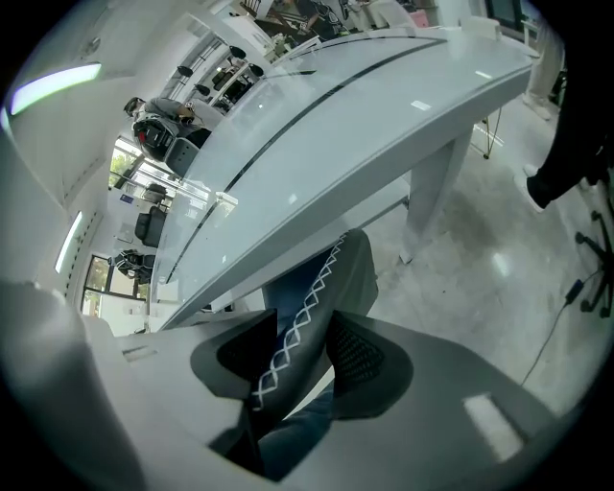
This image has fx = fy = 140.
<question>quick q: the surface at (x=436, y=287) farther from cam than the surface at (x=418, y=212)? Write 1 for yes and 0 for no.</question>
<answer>1</answer>
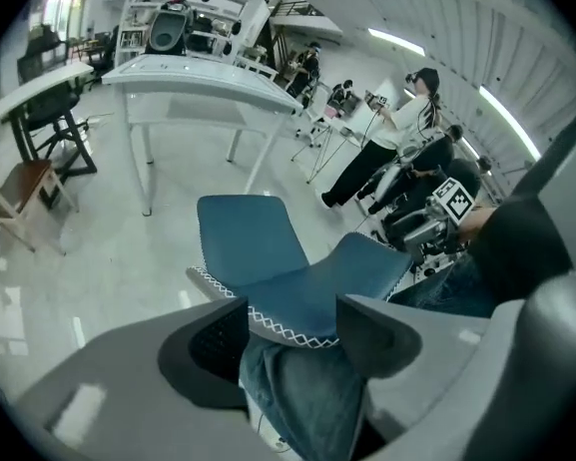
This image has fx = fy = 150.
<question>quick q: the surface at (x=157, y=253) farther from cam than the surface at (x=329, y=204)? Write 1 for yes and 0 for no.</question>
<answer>0</answer>
